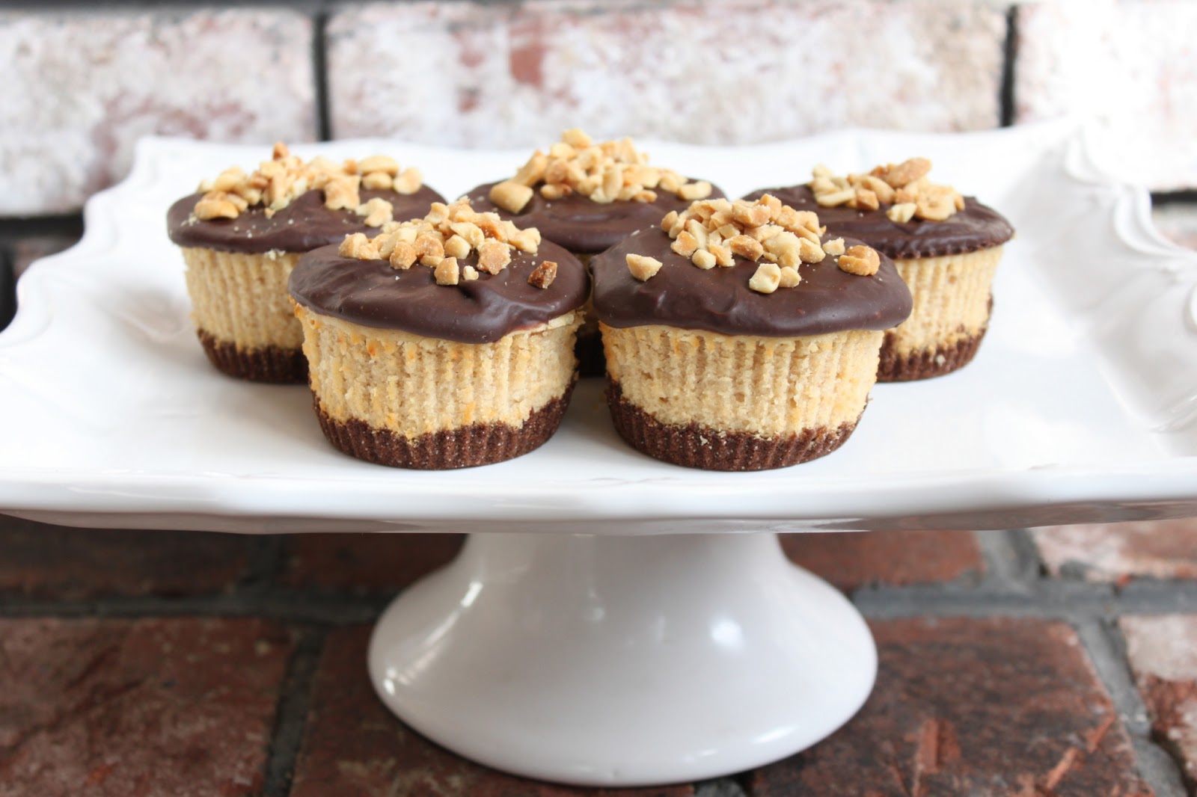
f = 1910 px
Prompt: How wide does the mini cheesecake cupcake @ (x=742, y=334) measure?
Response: Approximately 3 inches.

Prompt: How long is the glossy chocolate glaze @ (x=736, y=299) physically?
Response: close to 3 inches

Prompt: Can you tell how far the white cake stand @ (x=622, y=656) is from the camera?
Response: That's 18 inches.

